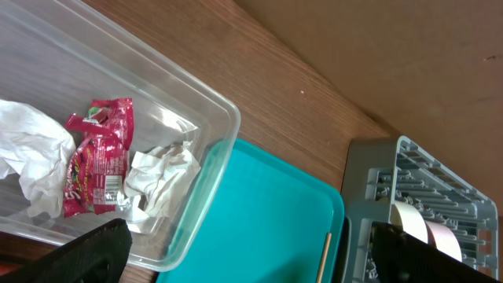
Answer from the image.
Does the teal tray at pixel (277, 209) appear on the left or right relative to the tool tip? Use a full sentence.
Measured against the claw, the teal tray at pixel (277, 209) lies right.
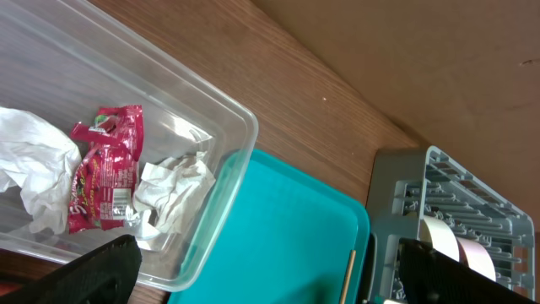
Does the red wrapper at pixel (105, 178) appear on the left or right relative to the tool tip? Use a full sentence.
Measured against the claw, the red wrapper at pixel (105, 178) lies left.
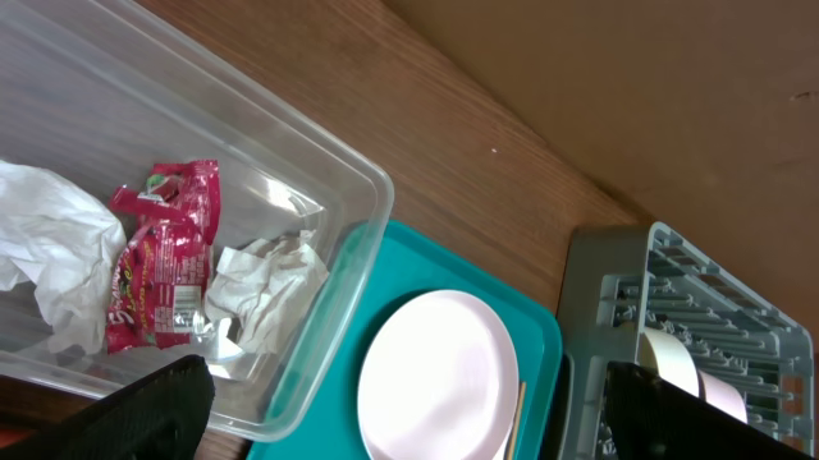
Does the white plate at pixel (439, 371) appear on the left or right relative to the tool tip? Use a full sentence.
Measured against the claw, the white plate at pixel (439, 371) lies right.
